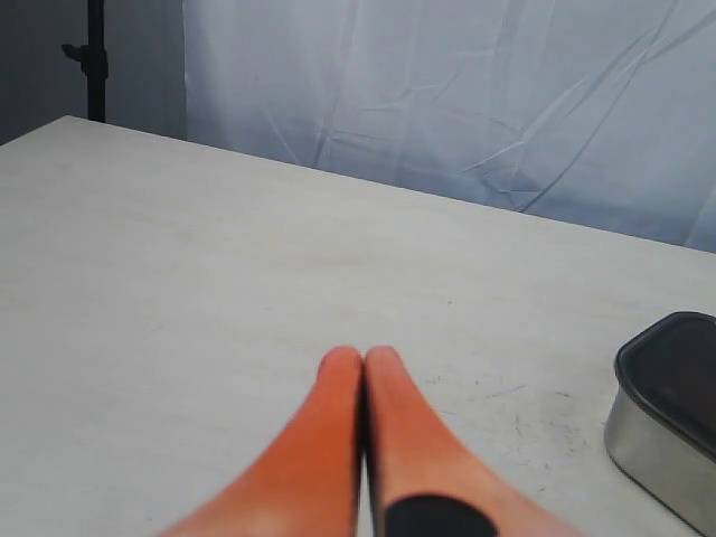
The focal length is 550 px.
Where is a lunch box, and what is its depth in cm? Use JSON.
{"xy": [655, 453], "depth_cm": 33.7}
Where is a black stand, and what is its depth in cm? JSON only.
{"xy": [93, 56], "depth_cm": 72.7}
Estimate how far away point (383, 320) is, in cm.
46.0
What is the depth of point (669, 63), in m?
0.651
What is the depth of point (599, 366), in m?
0.458
